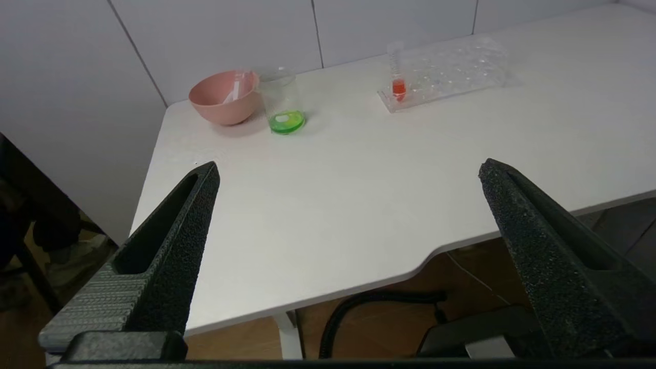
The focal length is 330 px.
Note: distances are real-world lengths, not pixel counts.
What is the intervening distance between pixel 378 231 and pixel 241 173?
0.27m

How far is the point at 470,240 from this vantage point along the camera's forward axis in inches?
17.41

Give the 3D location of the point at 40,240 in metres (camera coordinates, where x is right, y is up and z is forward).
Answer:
(-1.081, -0.221, 1.244)

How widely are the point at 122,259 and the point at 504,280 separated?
1263mm

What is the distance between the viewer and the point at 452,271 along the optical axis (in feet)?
3.75

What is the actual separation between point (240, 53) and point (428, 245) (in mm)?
607

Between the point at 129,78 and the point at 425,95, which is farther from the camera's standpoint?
the point at 129,78

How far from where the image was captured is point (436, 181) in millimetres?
518

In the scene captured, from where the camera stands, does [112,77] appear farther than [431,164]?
Yes

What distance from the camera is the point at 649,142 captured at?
0.51 meters

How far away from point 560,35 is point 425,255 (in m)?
0.69

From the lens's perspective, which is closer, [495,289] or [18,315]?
[495,289]

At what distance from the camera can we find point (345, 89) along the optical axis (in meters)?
0.73

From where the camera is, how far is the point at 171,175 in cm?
62.4

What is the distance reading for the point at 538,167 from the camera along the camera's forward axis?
19.82 inches

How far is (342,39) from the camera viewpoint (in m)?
0.79

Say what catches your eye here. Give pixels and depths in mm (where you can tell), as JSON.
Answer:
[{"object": "rack", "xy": [451, 69], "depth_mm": 714}, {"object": "pink bowl", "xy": [222, 108], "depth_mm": 638}, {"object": "beaker", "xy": [282, 100]}, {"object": "red tube", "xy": [397, 84], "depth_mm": 636}]

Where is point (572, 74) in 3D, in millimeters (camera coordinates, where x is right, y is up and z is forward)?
(497, 215, 655)
